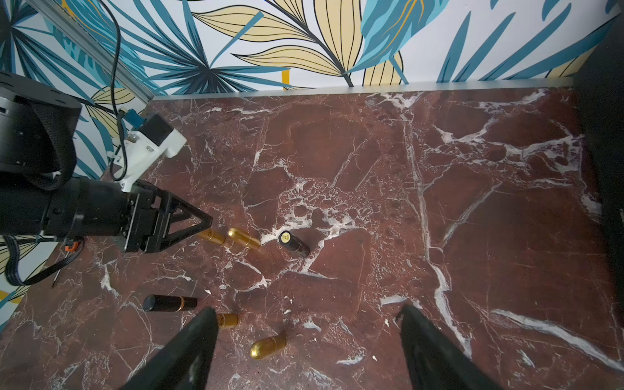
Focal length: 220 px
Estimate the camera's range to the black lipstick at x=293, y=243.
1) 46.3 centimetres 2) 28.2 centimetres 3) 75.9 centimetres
2
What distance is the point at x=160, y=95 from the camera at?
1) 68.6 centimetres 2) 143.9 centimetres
1
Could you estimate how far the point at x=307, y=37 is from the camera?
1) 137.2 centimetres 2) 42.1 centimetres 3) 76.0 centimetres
2
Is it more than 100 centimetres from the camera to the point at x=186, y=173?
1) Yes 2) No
2
